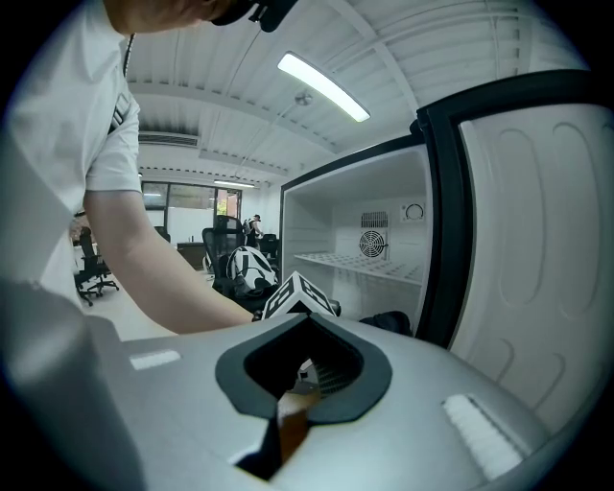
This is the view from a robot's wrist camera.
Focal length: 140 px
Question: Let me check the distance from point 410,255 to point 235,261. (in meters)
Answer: 1.20 m

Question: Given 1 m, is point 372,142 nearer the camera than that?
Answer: No

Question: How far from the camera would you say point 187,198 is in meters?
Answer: 3.39 m

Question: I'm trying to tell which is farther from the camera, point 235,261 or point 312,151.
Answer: Point 312,151

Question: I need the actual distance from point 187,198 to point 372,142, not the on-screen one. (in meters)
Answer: 4.81 m

